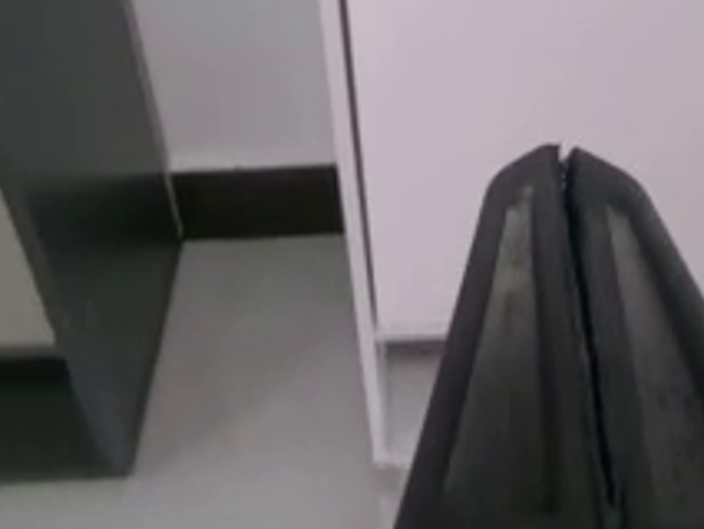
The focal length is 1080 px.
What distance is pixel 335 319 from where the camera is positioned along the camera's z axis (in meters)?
0.957

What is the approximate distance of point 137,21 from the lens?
92.3 centimetres

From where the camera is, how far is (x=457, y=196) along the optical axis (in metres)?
0.685

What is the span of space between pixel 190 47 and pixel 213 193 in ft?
0.482

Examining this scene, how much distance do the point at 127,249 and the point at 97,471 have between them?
0.172 m

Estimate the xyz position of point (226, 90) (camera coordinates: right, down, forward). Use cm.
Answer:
(-10.7, -15.3, 96.1)

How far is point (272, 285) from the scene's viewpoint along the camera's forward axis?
1001mm

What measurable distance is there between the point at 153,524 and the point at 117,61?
359mm

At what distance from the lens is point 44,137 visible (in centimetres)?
71.7

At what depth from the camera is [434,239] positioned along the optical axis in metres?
0.713

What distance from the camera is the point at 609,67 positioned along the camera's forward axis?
60.5 cm

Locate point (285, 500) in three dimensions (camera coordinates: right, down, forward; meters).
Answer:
(-0.047, 0.177, 0.826)

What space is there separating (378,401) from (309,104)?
11.64 inches

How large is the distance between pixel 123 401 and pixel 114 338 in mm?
52

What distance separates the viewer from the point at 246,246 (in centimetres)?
104.5

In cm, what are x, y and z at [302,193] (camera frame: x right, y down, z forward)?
(-4.3, -6.7, 101.9)

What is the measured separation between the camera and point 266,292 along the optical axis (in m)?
0.994
